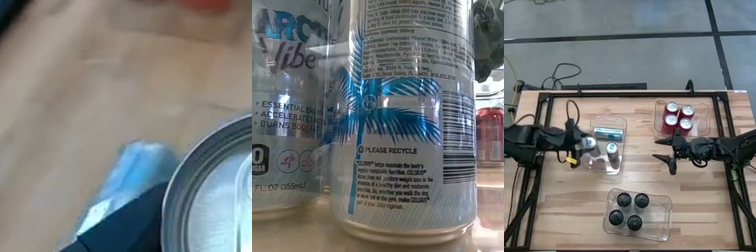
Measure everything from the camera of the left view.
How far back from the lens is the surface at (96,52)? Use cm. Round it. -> Approximately 47 cm
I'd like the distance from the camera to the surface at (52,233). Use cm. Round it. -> Approximately 35 cm
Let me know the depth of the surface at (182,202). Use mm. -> Approximately 92 mm
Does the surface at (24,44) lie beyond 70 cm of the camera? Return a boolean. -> False
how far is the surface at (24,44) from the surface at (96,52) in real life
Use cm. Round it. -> Approximately 8 cm
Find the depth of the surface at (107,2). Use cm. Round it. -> Approximately 47 cm
